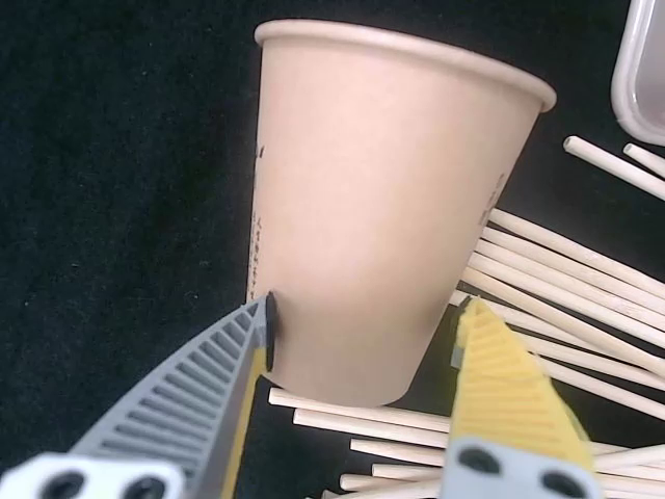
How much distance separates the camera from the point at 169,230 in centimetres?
16.1

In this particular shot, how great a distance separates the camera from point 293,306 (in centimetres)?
12.4

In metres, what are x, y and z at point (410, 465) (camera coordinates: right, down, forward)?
(0.034, 0.084, 0.180)

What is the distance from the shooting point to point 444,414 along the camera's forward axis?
177 millimetres

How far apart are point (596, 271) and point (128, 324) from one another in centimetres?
16.8

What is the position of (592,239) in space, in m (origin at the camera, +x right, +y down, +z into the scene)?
(0.098, -0.001, 0.171)

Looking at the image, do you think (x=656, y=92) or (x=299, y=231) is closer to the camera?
(x=299, y=231)

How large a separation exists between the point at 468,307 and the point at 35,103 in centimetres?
14.9

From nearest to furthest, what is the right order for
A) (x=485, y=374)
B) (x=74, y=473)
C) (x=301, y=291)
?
(x=74, y=473), (x=485, y=374), (x=301, y=291)

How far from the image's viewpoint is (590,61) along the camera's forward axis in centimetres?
16.3

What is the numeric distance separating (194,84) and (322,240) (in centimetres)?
7.9

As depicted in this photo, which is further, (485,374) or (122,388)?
(122,388)

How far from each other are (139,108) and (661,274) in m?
0.195

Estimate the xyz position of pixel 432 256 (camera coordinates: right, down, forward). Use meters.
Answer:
(0.027, 0.003, 0.114)

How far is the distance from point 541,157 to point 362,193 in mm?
93

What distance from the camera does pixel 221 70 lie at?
156 mm

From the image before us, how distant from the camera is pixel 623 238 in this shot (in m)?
0.172

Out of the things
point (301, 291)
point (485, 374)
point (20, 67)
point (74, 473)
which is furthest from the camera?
point (20, 67)

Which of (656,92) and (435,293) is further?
(656,92)

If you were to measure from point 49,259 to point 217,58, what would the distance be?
0.288 ft

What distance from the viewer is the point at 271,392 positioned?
0.562ft

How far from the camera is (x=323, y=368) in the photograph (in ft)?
0.422

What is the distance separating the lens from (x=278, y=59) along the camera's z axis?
108mm
